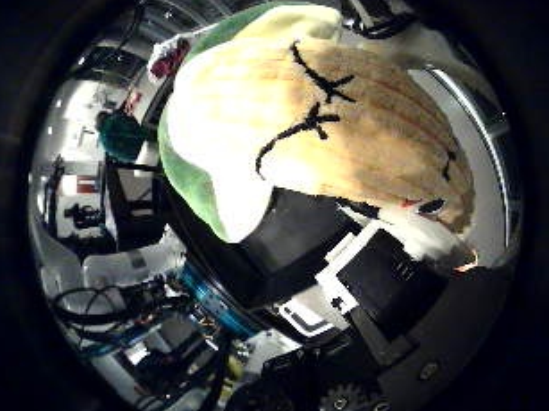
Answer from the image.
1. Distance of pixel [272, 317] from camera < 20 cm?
No.
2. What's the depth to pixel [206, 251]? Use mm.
260 mm.
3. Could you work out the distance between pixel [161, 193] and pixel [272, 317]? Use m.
1.376 m.
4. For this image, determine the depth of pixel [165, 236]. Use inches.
15.5 in.
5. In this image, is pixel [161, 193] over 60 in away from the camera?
No.
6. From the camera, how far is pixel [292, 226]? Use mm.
318 mm.
